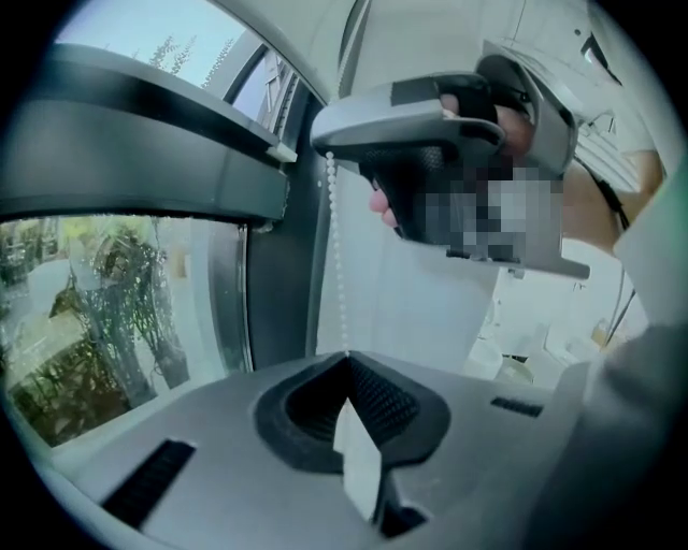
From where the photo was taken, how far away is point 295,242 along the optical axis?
20.6 cm

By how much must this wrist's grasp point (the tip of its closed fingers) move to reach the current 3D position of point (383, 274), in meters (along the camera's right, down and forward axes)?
(0.042, -0.052, 0.098)

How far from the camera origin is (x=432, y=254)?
0.184 metres

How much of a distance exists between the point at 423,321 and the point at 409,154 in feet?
0.625

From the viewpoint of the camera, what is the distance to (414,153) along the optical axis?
9.3 cm

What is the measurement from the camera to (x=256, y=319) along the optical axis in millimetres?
260

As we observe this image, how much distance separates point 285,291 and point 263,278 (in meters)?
0.046

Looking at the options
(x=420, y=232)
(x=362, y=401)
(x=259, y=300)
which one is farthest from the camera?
(x=259, y=300)

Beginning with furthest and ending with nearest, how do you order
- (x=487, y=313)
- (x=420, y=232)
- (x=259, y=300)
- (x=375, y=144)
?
1. (x=259, y=300)
2. (x=487, y=313)
3. (x=420, y=232)
4. (x=375, y=144)

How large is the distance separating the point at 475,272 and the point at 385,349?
0.161 meters

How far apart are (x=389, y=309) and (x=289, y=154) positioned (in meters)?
0.235

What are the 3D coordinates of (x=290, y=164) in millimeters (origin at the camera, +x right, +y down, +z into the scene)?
(-73, -147, 189)

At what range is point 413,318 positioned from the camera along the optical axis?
202mm

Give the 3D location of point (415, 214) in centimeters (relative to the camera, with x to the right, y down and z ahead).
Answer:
(5.3, -4.4, 11.1)

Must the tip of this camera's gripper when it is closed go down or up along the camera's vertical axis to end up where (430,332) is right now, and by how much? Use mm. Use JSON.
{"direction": "down", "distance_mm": 26}

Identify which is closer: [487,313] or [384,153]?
[384,153]

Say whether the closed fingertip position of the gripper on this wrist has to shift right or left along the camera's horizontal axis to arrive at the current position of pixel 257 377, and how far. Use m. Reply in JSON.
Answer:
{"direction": "left", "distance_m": 0.043}

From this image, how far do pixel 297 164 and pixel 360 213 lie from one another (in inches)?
4.27

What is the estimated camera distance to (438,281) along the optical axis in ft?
0.609

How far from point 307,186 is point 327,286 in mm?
139

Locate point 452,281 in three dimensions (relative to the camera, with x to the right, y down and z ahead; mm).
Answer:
(133, 11, 179)

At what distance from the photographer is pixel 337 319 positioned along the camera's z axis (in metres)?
0.240

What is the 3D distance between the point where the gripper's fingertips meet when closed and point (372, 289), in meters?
0.114

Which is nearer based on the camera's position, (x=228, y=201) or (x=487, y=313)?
(x=228, y=201)

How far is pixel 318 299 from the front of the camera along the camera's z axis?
22.7 cm

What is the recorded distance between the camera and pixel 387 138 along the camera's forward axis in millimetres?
84

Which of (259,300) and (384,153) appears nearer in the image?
(384,153)
